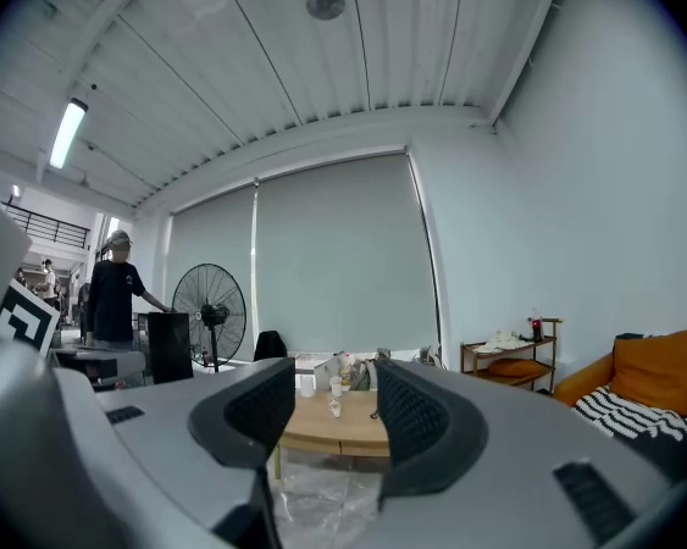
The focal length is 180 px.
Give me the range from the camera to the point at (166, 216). 2.16 m
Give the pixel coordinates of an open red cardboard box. I don't see an open red cardboard box.
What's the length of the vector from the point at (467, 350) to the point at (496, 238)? 0.93 m
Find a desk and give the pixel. (325, 430)
